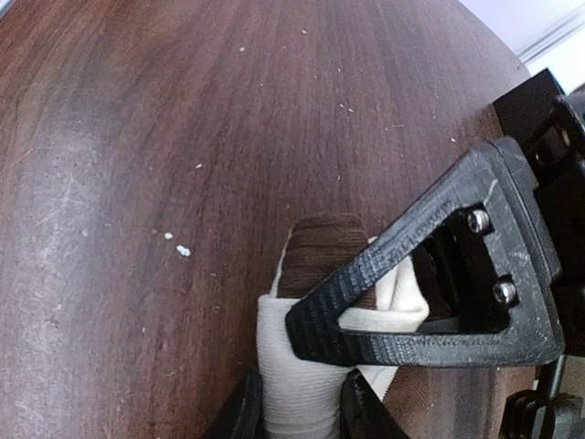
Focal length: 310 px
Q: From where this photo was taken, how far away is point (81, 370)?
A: The camera depth at point (81, 370) is 7.2cm.
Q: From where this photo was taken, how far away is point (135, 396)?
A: The camera depth at point (135, 396) is 7.7cm.
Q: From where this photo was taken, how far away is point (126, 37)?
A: The camera depth at point (126, 37) is 11.0cm.
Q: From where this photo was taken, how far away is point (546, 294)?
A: The camera depth at point (546, 294) is 6.2cm.
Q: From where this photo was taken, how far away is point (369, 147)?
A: The camera depth at point (369, 147) is 15.4cm.
